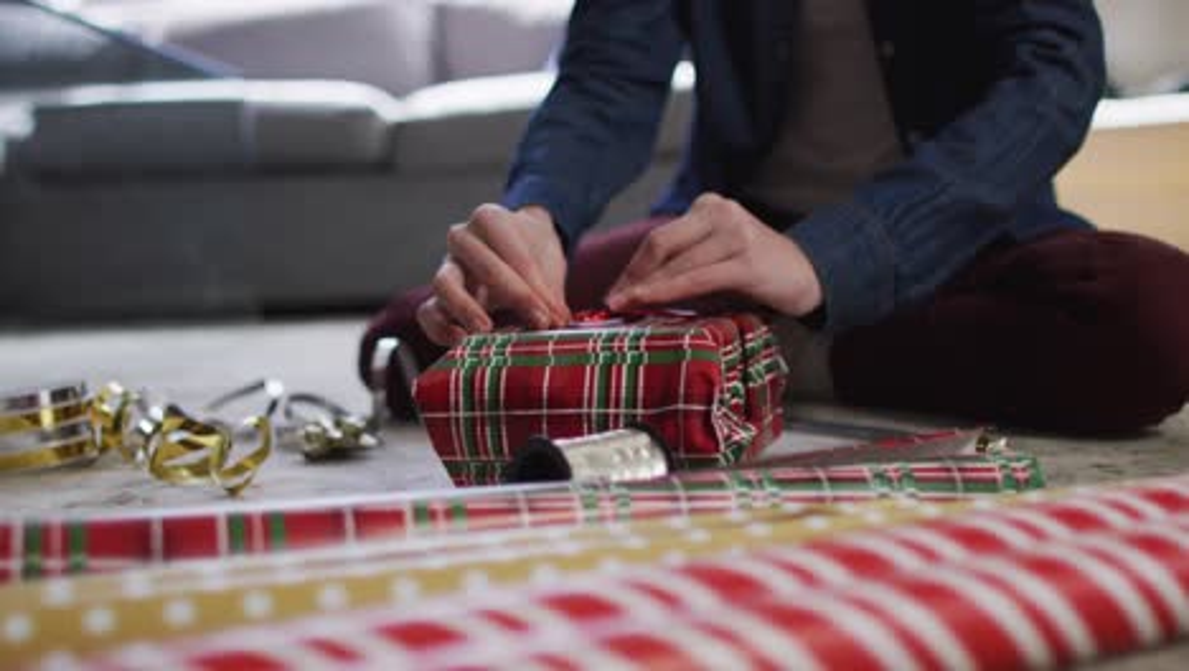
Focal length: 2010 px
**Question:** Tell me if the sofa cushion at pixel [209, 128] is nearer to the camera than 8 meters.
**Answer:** yes

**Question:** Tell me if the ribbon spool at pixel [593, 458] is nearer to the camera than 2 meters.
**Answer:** yes

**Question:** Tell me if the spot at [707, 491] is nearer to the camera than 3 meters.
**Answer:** yes

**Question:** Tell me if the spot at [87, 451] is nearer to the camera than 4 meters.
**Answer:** yes

